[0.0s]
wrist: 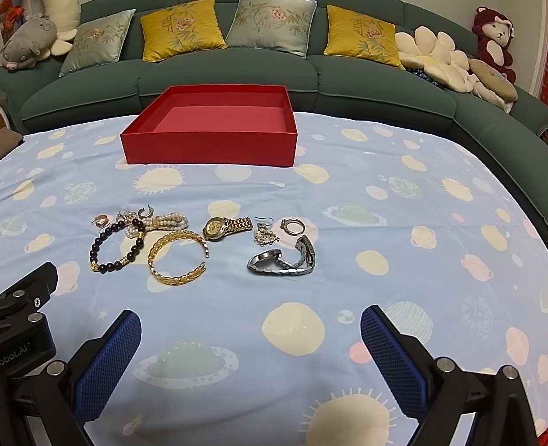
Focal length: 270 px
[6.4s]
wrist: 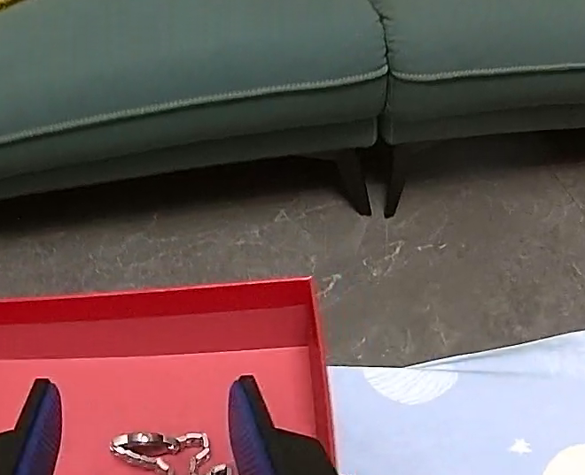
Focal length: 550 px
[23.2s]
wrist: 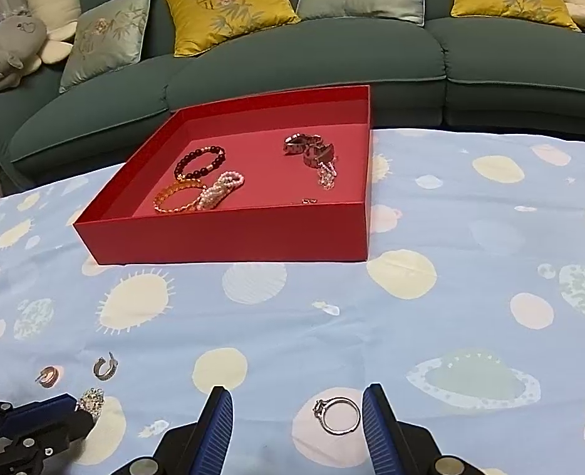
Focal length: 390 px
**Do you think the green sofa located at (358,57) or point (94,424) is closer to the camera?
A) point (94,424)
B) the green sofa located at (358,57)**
A) point (94,424)

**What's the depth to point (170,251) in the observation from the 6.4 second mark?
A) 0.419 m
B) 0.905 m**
B) 0.905 m

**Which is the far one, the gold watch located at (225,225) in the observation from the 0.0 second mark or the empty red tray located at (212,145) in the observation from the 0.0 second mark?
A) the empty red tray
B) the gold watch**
A) the empty red tray

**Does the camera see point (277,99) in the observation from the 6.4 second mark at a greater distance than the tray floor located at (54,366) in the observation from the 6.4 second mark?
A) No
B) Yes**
B) Yes

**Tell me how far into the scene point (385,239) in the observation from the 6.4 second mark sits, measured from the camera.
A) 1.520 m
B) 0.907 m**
B) 0.907 m

